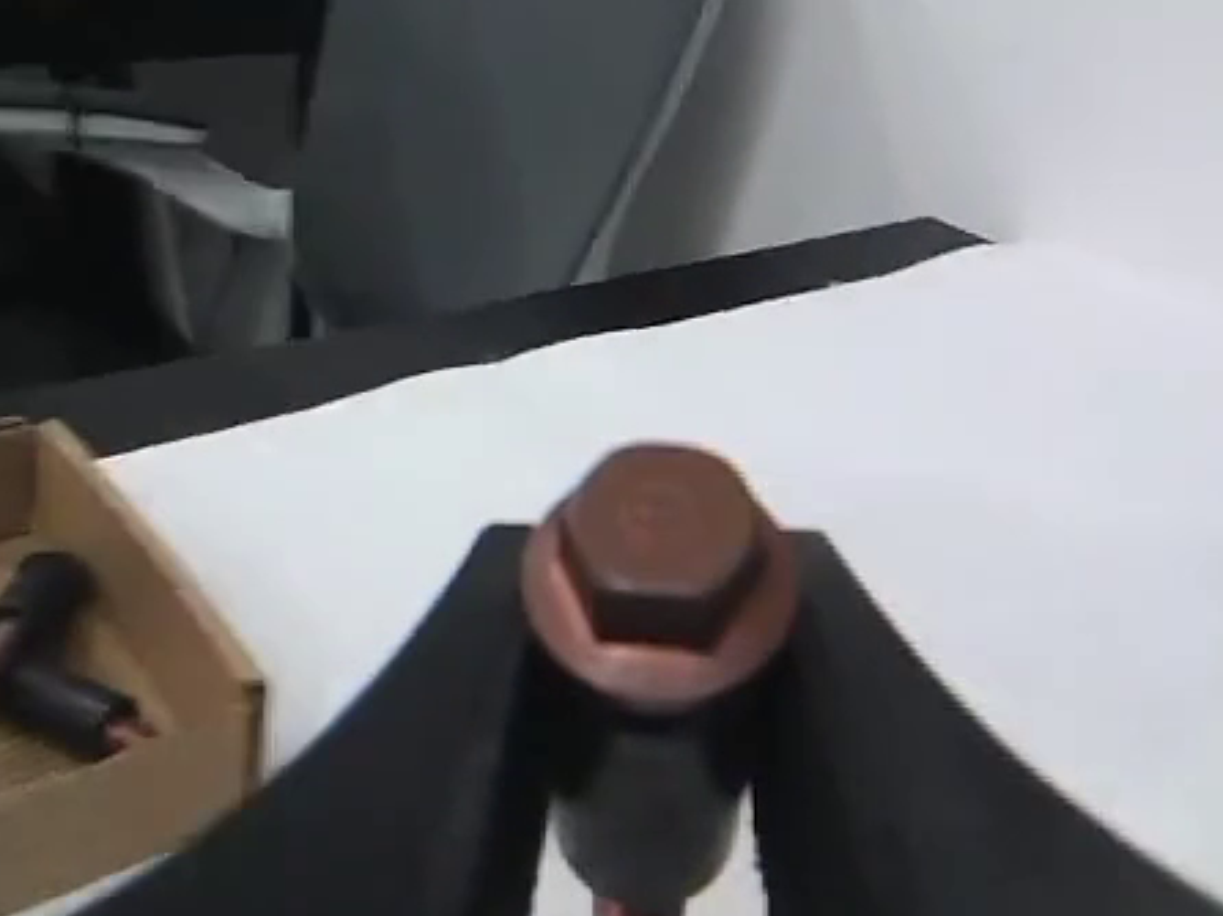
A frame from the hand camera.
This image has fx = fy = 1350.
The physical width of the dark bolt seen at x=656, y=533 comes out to 15 mm.
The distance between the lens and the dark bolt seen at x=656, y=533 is 97 mm.
